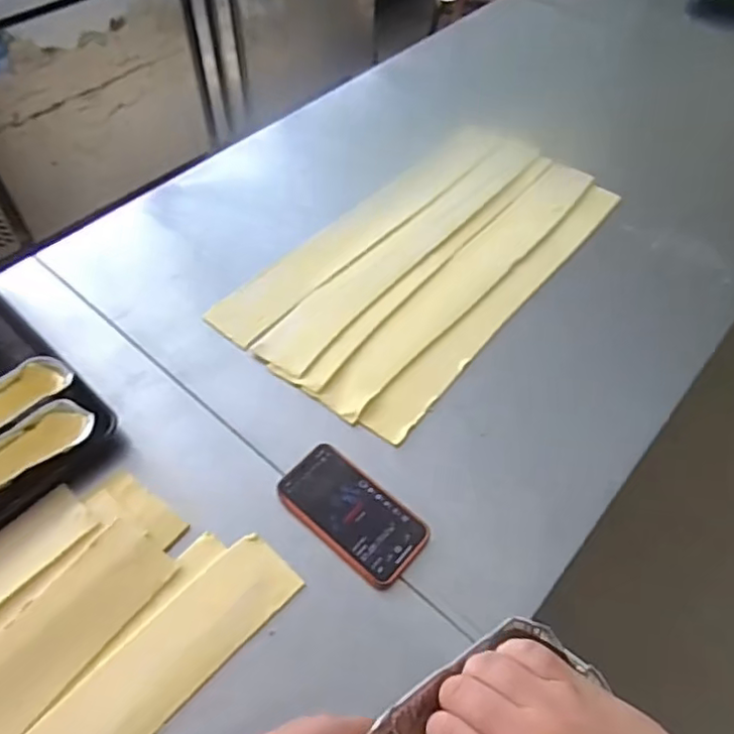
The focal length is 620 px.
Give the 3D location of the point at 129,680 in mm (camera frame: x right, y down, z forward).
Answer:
(-216, 285, 583)

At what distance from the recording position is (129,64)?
1.824 m

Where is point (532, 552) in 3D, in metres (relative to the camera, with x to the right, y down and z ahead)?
(0.170, 0.189, 0.642)

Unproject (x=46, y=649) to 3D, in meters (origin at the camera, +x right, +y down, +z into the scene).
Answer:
(-0.294, 0.260, 0.588)

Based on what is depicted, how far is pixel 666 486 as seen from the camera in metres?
2.424

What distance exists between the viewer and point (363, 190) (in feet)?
3.444

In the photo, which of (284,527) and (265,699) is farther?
(284,527)

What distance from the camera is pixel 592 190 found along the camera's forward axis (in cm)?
101.6

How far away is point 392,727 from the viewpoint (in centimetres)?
35.1

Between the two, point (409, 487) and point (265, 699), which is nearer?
point (265, 699)

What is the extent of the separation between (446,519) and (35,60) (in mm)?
1688

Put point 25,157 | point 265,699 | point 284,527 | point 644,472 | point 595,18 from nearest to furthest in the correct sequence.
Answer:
1. point 265,699
2. point 284,527
3. point 595,18
4. point 25,157
5. point 644,472

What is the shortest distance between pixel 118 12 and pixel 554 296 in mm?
1562

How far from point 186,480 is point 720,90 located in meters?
1.262

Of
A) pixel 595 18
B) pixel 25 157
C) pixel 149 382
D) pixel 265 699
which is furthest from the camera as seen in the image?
pixel 25 157

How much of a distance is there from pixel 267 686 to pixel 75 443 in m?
0.333

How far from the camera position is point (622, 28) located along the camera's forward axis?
1424mm

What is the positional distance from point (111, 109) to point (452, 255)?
4.738 ft

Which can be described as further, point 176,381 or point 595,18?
point 595,18

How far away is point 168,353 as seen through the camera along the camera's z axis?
0.815m

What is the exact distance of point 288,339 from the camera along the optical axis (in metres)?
0.819

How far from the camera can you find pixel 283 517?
674 millimetres

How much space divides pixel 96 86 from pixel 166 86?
0.226 metres
